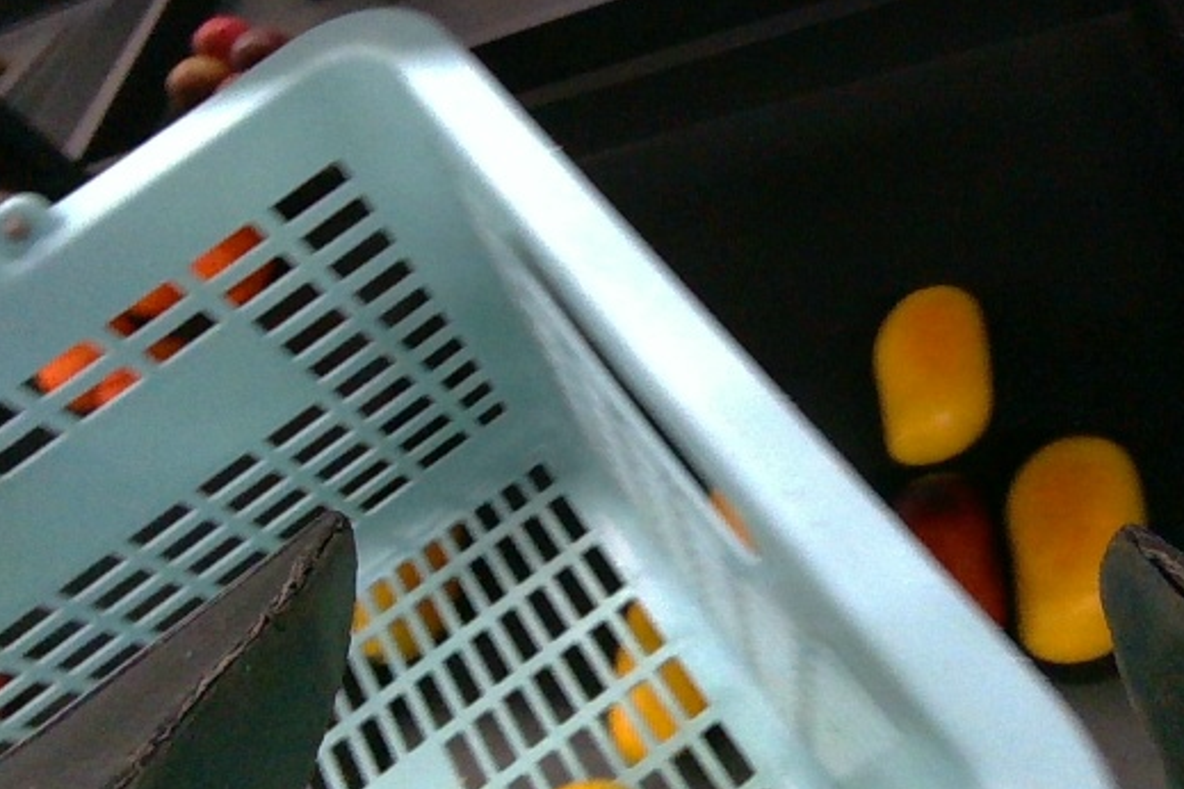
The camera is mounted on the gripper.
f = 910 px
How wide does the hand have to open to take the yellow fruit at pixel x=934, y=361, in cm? About 6.8 cm
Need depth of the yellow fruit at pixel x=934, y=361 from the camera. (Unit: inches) About 21.1 in
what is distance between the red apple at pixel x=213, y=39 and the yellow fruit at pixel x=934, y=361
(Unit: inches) About 39.6 in
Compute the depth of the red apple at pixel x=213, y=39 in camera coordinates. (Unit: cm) About 112.4 cm
